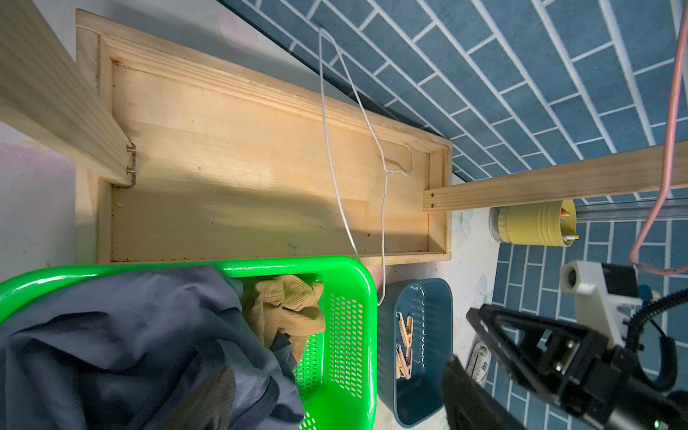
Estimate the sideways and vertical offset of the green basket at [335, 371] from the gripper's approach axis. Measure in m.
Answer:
0.001m to the left, 0.265m down
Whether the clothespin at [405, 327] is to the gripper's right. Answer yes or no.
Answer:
yes
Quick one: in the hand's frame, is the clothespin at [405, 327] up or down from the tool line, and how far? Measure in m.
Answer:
0.300m down
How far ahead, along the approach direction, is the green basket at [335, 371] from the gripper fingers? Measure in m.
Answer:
around 0.181m
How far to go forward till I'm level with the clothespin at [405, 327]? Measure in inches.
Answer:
around 11.5in
